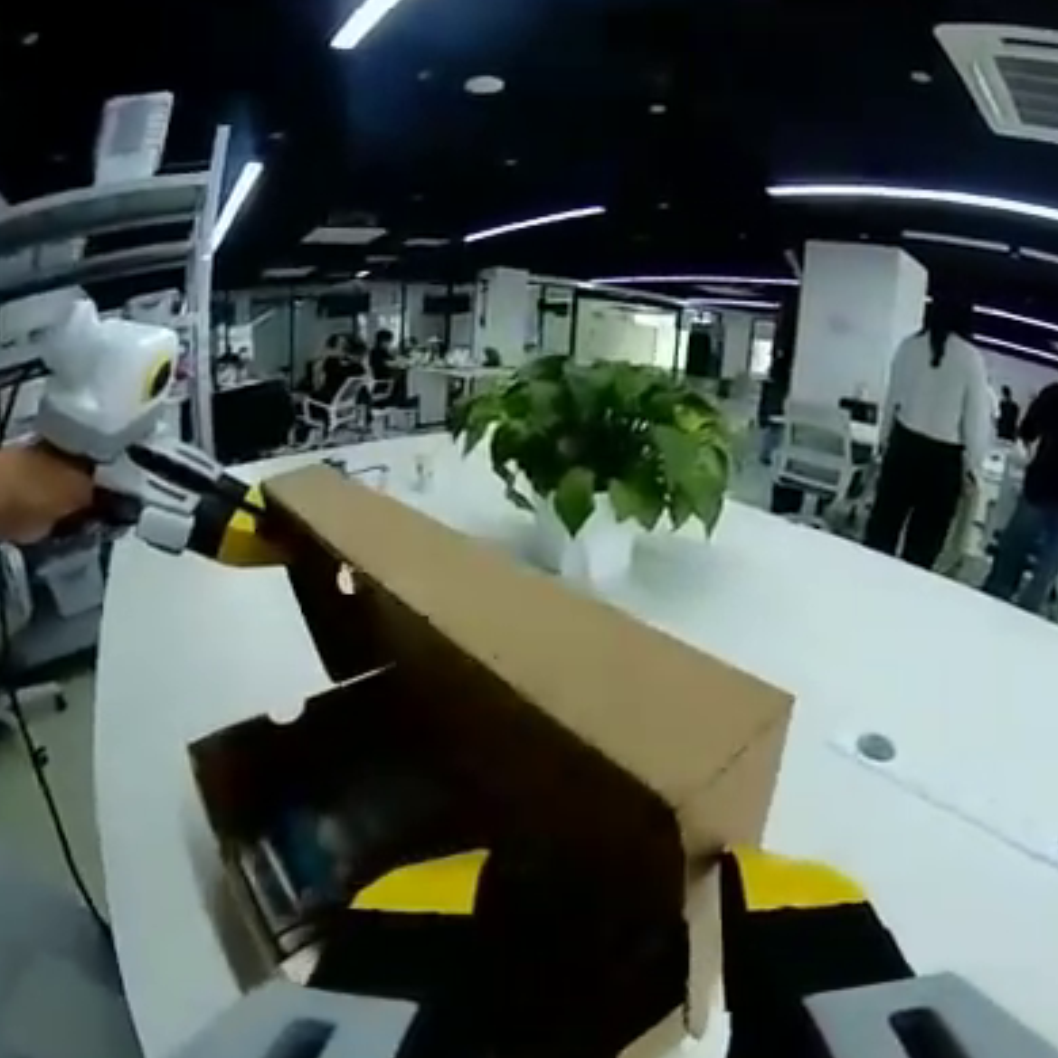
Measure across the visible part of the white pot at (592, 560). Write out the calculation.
Real size: about 13.5 cm
Edges: (535, 541), (633, 541)
Size in pixels = 633 - 535 = 98 px
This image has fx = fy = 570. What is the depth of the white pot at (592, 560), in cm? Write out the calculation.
Depth = focal length * real size / size in pixels = 570 * 13.5 / 98 = 78.5 cm
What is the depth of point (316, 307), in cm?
528.4
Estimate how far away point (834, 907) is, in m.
0.081
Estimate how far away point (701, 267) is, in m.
5.419
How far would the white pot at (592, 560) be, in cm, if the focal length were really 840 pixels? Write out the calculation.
Depth = focal length * real size / size in pixels = 840 * 13.5 / 98 = 115.7 cm
